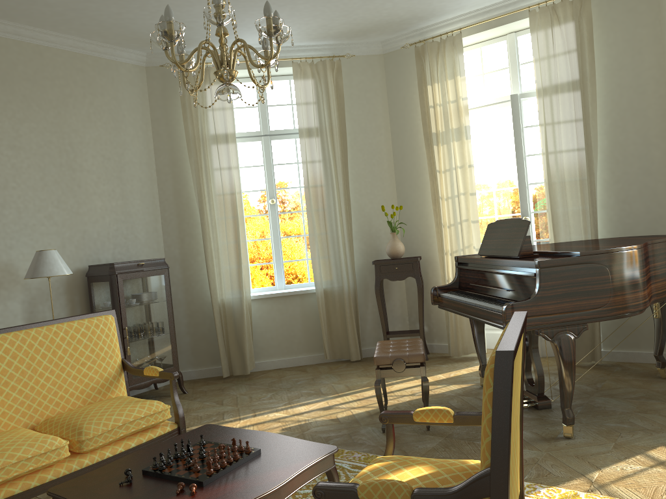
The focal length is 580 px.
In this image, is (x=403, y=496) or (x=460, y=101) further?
(x=460, y=101)

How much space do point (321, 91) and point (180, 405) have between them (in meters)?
4.06

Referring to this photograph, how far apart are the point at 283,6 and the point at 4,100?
265cm

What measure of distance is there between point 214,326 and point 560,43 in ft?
15.0

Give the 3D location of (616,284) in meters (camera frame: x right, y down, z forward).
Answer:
(1.80, 0.22, 3.67)

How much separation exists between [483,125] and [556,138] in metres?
1.08

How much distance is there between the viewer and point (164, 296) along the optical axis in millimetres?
5698

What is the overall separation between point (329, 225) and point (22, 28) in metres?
3.49

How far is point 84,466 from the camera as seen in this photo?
294cm

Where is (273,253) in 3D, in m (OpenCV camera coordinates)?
(-0.71, 0.04, 6.85)

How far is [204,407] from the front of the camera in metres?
5.25

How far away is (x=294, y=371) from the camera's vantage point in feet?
20.7

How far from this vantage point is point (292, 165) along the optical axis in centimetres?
689

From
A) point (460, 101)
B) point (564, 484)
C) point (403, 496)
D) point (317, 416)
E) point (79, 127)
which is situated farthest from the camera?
point (460, 101)

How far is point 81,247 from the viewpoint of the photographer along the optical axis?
5.61 metres

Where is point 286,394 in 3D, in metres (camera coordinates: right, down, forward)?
(-0.44, 1.36, 5.40)

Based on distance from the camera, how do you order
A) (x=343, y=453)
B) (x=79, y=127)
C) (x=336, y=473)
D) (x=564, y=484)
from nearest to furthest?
(x=336, y=473), (x=564, y=484), (x=343, y=453), (x=79, y=127)

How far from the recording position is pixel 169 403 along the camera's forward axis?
548 centimetres

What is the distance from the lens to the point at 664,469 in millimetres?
3122

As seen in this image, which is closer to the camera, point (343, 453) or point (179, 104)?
point (343, 453)

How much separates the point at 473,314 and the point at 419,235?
2.47 meters

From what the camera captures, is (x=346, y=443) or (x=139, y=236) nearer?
(x=346, y=443)

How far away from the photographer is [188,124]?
6232 millimetres
